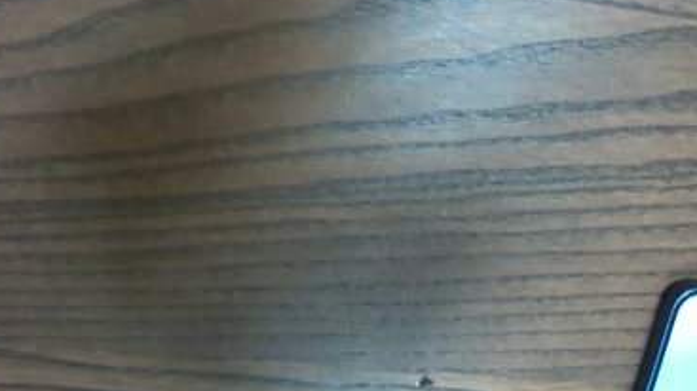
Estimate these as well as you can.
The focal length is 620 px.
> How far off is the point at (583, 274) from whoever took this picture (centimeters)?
About 19.5 centimetres.
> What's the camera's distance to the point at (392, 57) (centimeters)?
About 17.9 centimetres.
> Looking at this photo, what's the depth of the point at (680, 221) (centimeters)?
About 19.1 centimetres.
